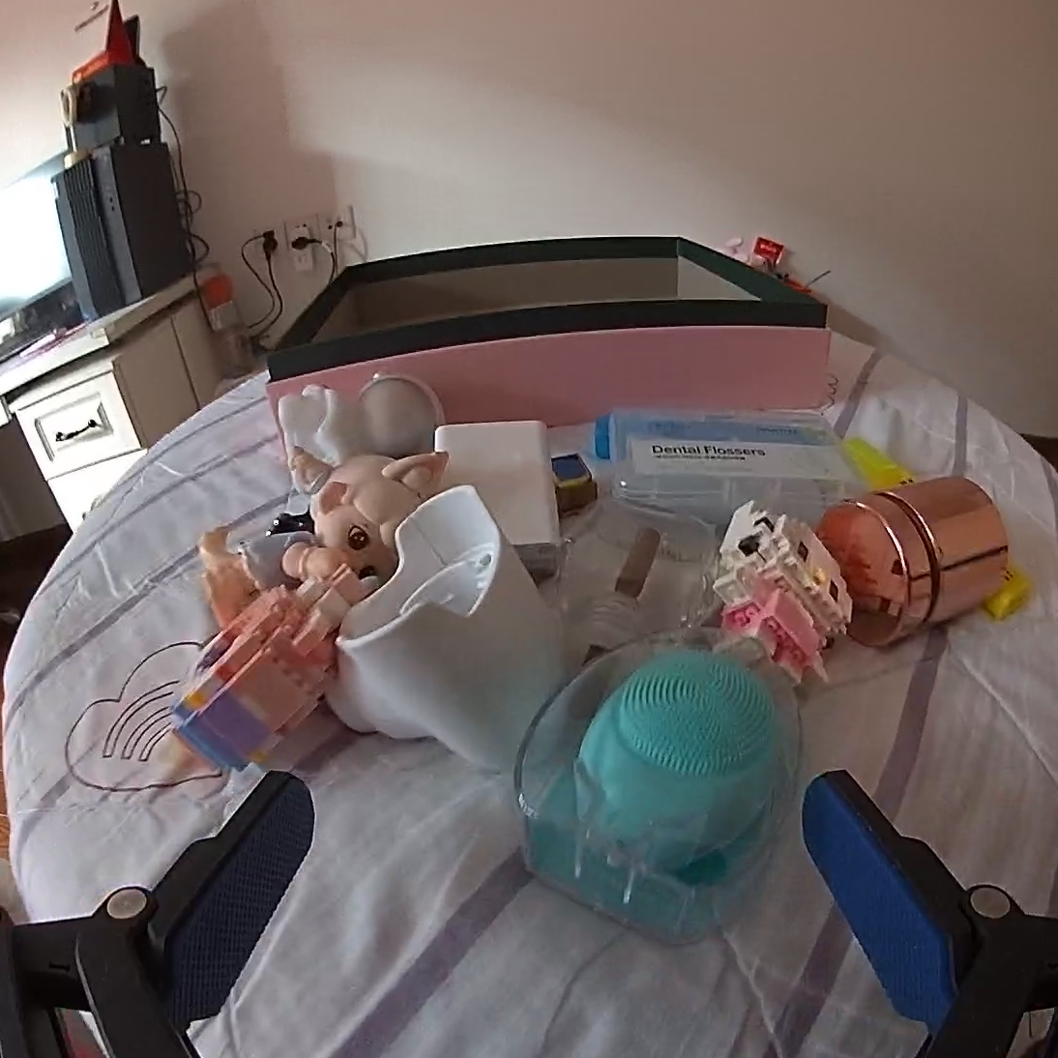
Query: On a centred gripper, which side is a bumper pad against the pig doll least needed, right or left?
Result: Right.
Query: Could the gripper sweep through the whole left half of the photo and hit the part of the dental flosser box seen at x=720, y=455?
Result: No.
